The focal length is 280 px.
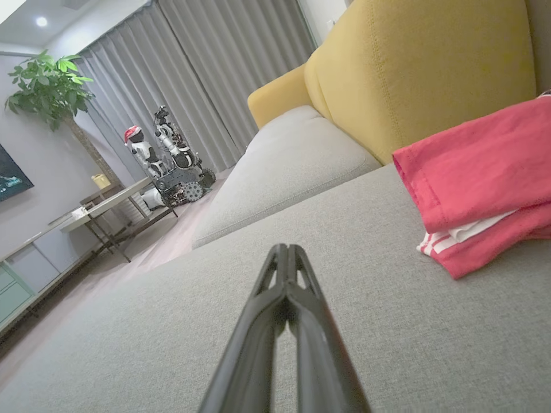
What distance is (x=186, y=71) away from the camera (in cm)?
359.8

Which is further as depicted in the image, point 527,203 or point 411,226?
point 411,226

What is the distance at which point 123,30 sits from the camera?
346.9 centimetres

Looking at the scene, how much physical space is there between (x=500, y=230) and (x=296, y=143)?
37.36 inches

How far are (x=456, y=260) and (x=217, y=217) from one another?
65.8cm

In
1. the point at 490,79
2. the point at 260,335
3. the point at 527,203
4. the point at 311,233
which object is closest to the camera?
the point at 260,335

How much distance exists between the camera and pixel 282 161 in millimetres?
930

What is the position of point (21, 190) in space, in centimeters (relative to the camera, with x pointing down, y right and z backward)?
(-14.3, -221.1, -248.0)

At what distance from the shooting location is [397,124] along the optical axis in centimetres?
60.2

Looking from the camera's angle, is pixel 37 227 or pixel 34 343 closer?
pixel 34 343

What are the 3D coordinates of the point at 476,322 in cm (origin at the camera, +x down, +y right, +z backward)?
(8.0, 13.9, -18.4)

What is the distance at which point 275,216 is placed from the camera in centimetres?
51.9

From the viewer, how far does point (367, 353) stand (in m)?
0.201

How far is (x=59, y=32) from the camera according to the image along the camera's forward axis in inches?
136.13

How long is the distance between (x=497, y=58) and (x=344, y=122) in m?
0.615

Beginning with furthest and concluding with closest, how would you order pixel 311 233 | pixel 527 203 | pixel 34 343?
pixel 34 343 > pixel 311 233 > pixel 527 203

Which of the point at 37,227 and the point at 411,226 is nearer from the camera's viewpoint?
the point at 411,226

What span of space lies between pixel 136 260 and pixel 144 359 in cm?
205.8

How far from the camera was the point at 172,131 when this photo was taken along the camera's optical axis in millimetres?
3035

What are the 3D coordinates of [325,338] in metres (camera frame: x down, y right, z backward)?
(0.032, 0.012, -0.066)

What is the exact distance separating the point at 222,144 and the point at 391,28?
3516 mm

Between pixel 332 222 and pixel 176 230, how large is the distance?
7.175 ft

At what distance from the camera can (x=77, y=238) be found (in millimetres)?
2465
